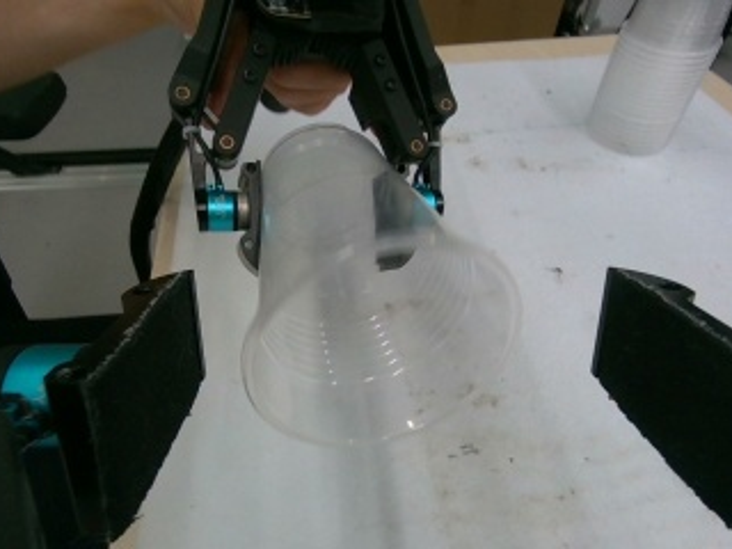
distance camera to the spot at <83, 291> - 45.1 inches
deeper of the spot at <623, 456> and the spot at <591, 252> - the spot at <591, 252>
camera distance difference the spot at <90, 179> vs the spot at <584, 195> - 40.5 inches
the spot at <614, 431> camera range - 10.3 inches
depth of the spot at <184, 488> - 9.4 inches
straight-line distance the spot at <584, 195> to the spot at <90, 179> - 56.6 inches
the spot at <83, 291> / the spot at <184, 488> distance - 42.5 inches
